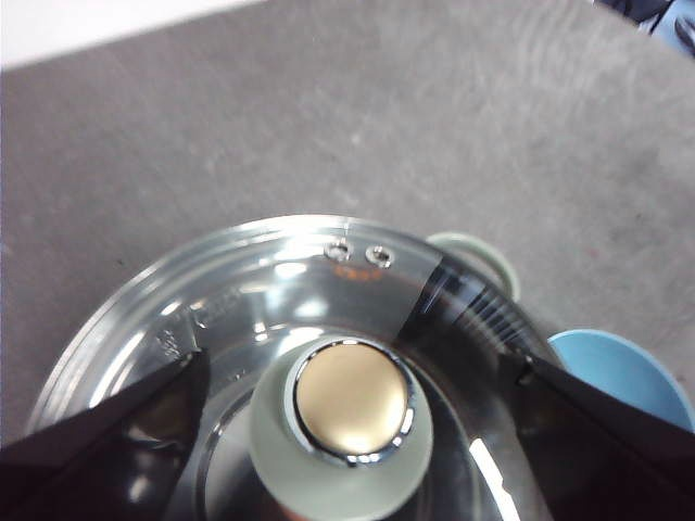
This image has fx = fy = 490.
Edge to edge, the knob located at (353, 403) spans 4.0 centimeters.
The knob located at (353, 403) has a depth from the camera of 17.4 centimeters.
